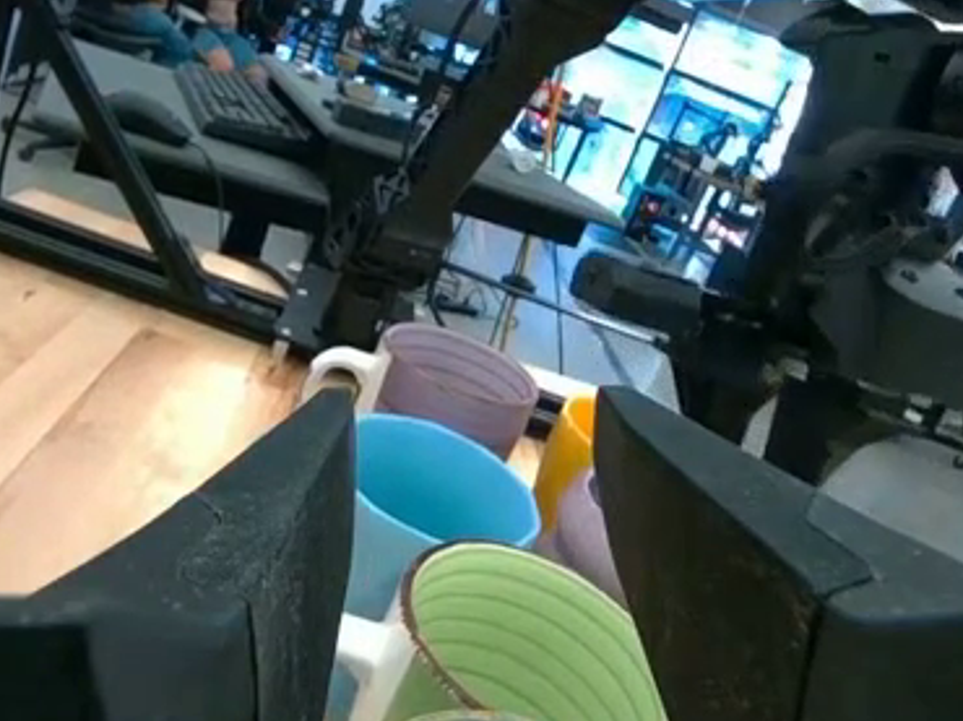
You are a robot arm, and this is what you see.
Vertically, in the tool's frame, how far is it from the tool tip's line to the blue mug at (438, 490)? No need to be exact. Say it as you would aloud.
six inches down

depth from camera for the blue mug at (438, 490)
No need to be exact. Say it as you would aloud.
fourteen inches

